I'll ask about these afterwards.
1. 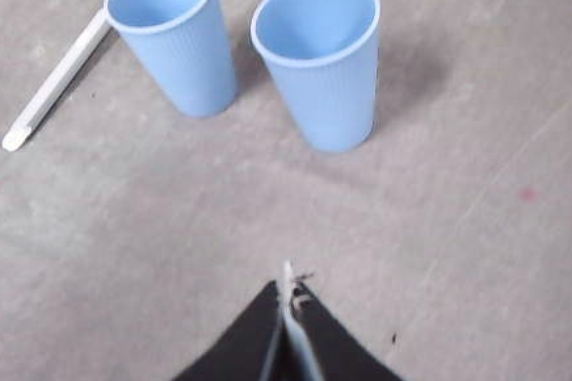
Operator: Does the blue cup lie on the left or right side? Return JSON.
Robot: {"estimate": "left"}
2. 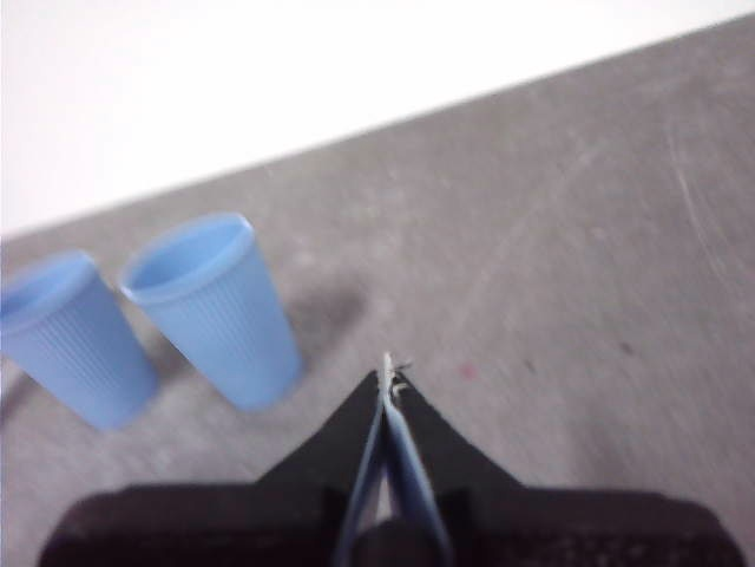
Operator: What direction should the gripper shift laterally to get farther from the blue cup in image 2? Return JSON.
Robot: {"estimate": "right"}
